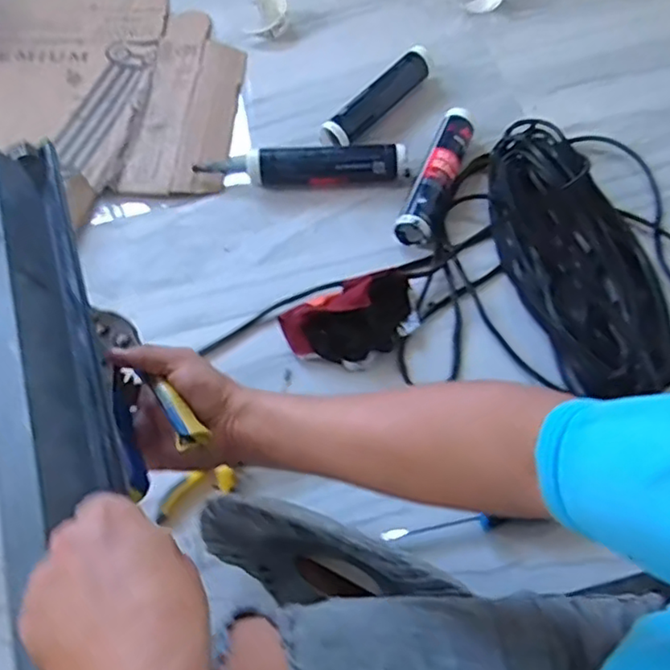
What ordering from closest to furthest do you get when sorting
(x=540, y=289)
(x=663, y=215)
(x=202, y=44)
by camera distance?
1. (x=540, y=289)
2. (x=663, y=215)
3. (x=202, y=44)

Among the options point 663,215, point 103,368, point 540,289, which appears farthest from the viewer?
point 663,215

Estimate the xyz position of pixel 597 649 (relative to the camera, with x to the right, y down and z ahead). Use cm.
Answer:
(18.3, 21.9, 42.9)

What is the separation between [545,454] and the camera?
1.122 feet

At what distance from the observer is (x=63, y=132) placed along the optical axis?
0.87 meters

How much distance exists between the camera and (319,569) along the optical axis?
546 mm

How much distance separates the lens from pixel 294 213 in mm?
809

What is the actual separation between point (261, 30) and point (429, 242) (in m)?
0.48

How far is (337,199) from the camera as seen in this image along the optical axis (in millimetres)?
817

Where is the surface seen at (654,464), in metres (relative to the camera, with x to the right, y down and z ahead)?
(0.144, 0.058, 0.273)

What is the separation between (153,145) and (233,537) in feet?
1.90

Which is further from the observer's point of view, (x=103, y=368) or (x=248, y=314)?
(x=248, y=314)

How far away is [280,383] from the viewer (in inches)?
28.22

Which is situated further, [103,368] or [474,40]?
[474,40]

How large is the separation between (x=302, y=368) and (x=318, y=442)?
291 mm

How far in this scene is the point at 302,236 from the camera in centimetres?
79.6

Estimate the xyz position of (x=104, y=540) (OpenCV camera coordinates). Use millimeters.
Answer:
(-109, 97, 295)

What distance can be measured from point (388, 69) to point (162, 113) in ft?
1.10

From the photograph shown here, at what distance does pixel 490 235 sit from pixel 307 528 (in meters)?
0.46

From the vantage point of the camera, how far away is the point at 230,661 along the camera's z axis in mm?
366

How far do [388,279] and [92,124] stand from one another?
1.633 feet

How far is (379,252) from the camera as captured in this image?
0.79 meters
